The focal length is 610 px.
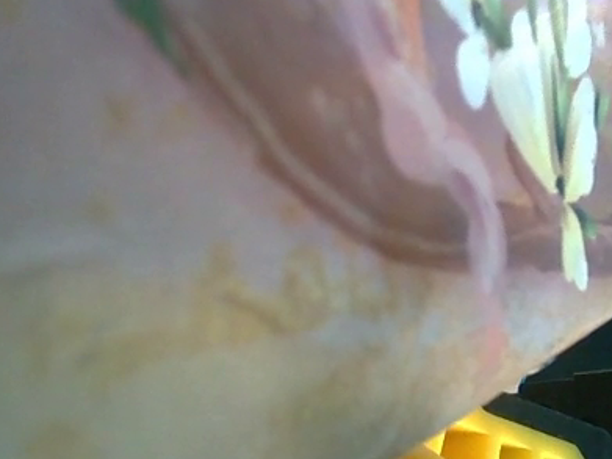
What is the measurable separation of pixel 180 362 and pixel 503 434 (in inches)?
3.67

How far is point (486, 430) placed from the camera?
0.121 meters

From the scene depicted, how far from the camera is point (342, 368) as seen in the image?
6.2cm

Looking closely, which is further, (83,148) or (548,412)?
(548,412)

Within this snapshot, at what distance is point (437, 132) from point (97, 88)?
0.126ft

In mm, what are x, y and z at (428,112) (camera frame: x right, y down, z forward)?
(14, -13, 69)

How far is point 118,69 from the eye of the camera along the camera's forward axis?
0.154 ft

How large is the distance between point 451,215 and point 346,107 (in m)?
0.020

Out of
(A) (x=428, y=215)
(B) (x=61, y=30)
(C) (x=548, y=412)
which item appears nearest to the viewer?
(B) (x=61, y=30)

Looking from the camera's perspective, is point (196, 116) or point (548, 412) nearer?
point (196, 116)

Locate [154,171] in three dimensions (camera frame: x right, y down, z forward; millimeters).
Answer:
(-12, -5, 49)

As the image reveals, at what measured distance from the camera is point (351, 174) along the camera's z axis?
61 millimetres

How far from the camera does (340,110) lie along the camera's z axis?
0.060 meters

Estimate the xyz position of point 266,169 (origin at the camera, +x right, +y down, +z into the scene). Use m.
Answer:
(-0.003, -0.005, 0.055)

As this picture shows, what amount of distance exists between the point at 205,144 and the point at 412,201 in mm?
26

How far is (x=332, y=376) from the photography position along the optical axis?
6.1cm

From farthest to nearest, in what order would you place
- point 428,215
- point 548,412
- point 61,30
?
1. point 548,412
2. point 428,215
3. point 61,30

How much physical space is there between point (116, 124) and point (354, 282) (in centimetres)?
2.8

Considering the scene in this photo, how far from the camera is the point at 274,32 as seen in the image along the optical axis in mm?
55

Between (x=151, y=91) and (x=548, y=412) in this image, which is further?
(x=548, y=412)

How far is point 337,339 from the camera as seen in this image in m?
0.061

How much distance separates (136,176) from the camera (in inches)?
1.90
